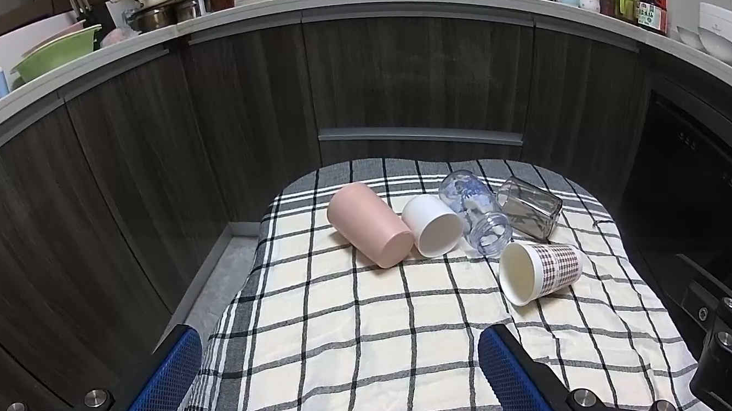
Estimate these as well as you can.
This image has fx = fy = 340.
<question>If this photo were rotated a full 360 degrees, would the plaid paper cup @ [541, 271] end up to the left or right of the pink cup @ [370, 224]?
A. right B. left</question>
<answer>A</answer>
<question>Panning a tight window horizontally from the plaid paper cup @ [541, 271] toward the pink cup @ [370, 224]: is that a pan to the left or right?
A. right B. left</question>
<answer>B</answer>
